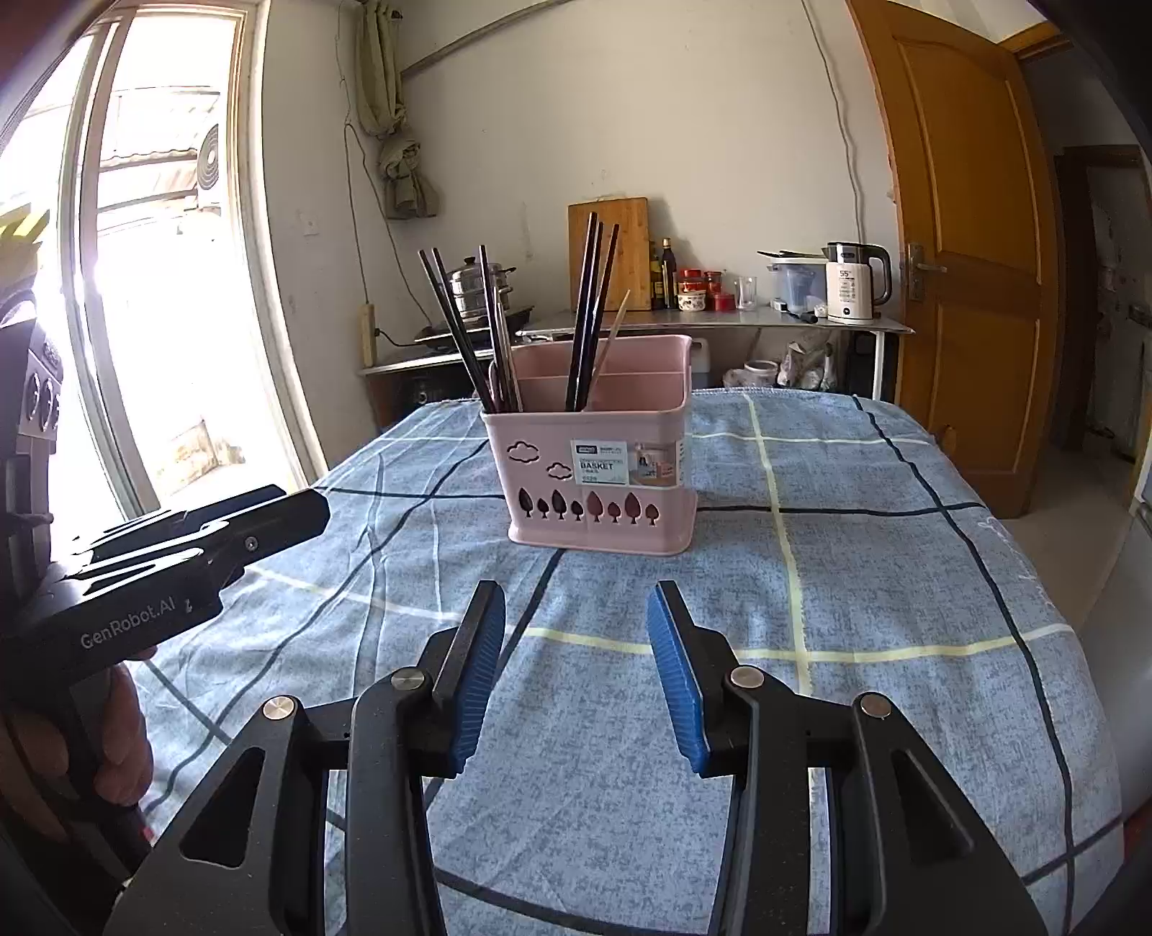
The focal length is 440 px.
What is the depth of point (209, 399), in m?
2.688
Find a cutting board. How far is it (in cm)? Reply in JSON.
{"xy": [630, 212], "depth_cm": 138.8}
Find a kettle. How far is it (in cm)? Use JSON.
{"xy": [849, 261], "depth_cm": 94.0}
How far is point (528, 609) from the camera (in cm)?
28.2
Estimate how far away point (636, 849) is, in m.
0.136
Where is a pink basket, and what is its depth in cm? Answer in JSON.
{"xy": [602, 476], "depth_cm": 30.6}
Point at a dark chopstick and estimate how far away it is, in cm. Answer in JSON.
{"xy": [438, 284], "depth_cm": 28.0}
